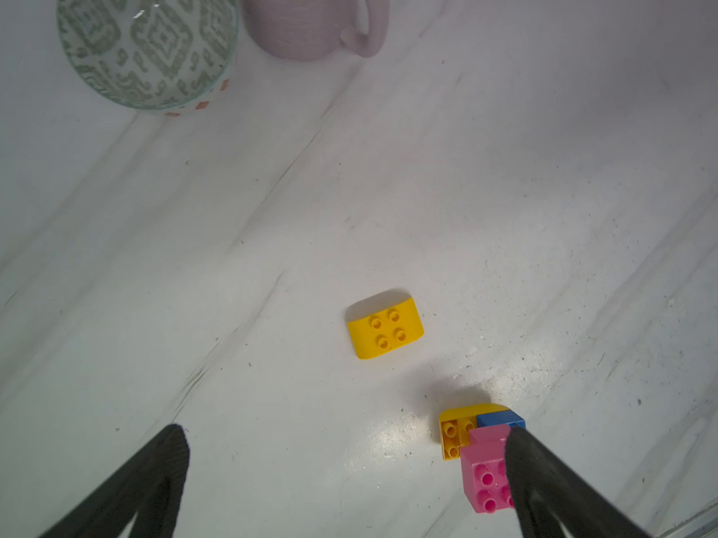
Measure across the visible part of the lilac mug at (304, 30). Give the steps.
Actual size ~ 10.9 cm
Edges: (247, 30), (387, 30)
Size in the image = 387 - 247 = 140 px
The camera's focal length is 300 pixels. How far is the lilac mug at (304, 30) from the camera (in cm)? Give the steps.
Depth = focal length * actual size / size in the image = 300 * 10.9 / 140 = 23.4 cm
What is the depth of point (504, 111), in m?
0.28
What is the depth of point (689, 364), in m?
0.29
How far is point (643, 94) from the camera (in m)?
0.29
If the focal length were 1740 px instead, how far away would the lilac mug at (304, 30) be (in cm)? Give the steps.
Depth = focal length * actual size / size in the image = 1740 * 10.9 / 140 = 135.5 cm
